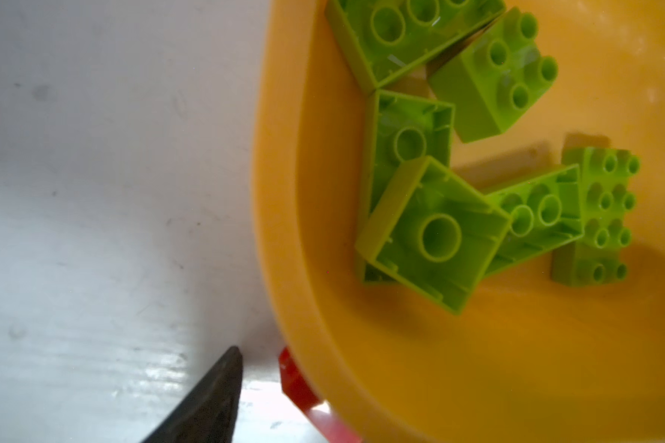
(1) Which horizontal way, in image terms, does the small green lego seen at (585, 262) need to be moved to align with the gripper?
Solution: left
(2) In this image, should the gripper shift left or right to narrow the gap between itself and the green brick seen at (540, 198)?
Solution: right
